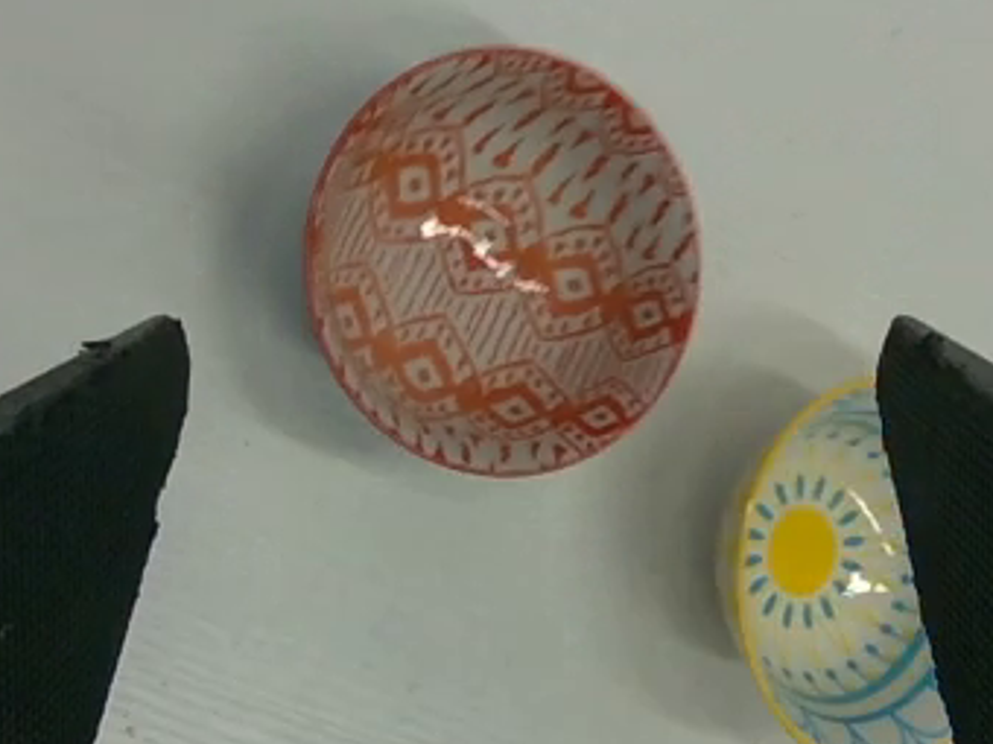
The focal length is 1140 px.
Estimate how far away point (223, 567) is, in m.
0.320
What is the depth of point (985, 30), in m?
0.480
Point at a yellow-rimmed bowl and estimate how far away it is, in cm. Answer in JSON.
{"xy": [819, 602], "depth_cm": 40.1}
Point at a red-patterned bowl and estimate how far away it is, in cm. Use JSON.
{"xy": [500, 237], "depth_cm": 35.5}
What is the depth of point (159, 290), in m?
0.319
